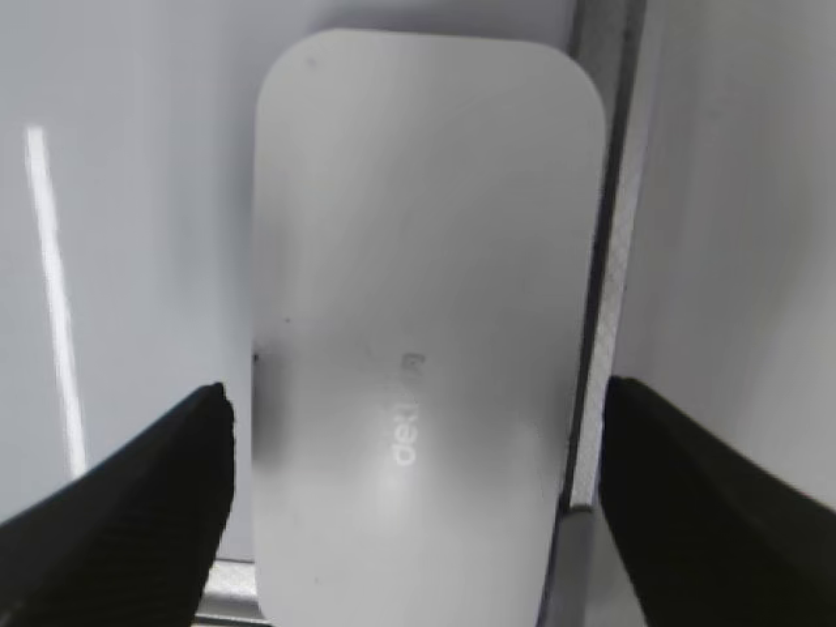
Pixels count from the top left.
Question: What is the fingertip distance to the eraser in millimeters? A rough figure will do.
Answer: 14

